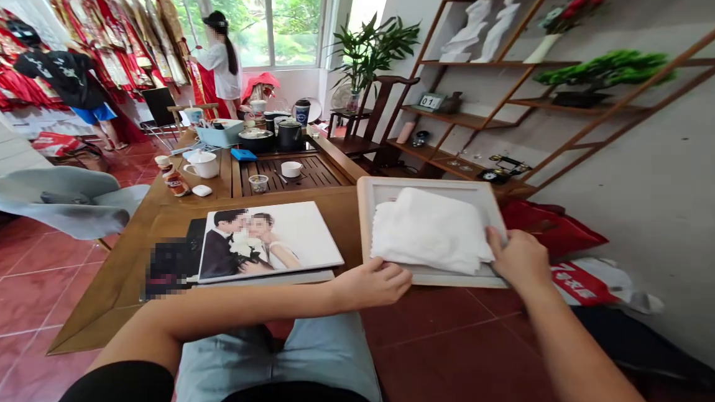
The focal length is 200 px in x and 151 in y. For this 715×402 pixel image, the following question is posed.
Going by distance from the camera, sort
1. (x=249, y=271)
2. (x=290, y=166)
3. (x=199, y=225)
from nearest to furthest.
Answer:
(x=249, y=271) → (x=199, y=225) → (x=290, y=166)

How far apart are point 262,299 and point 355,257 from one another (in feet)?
0.784

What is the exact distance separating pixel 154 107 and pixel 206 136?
1.909 m

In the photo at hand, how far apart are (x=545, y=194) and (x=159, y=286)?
2035 mm

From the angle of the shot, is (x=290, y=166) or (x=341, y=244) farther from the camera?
(x=290, y=166)

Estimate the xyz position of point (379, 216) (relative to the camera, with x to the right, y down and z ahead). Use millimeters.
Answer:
(36, 36, 399)

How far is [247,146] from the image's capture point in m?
0.907

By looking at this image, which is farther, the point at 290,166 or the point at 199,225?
the point at 290,166

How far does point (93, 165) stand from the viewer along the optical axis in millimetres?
1274

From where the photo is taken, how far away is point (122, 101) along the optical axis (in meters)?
1.740

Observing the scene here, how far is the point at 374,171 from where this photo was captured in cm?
220.4

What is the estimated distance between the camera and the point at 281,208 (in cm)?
43.7

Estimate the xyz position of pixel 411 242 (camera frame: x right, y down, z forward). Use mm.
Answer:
(80, 89, 376)

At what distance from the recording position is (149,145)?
2.182 meters

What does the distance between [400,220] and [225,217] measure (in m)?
0.352

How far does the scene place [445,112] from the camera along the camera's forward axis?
166.5 cm

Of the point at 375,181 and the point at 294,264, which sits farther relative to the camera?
the point at 375,181

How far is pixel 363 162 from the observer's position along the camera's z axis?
2.330 metres

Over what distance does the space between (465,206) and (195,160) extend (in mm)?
740

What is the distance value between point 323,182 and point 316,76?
331.2 centimetres

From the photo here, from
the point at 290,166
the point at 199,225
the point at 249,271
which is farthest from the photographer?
the point at 290,166

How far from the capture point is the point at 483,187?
54.0 centimetres

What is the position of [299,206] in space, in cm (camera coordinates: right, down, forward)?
(-13.2, 1.6, 45.7)
